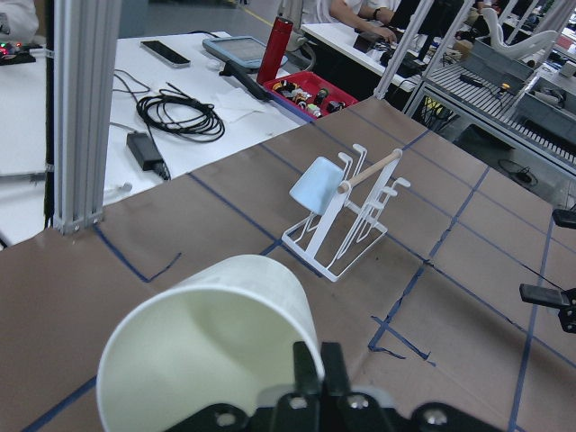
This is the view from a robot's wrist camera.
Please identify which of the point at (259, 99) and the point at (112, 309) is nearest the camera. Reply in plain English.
Looking at the point at (259, 99) and the point at (112, 309), the camera sits closer to the point at (112, 309).
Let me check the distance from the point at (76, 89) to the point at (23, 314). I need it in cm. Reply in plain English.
distance from the point at (76, 89) to the point at (23, 314) is roughly 28.5cm
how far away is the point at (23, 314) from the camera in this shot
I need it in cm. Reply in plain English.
In this image, the depth of the point at (23, 314) is roughly 51.5cm.
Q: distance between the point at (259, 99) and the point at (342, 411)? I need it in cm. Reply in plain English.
In the real scene, the point at (259, 99) and the point at (342, 411) are separated by 134.2cm, point to point.
